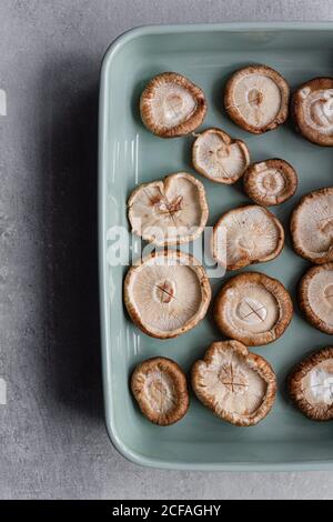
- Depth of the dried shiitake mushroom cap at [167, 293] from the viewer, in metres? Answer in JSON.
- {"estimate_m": 0.535}
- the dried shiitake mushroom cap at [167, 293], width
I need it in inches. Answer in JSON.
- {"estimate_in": 2.0}
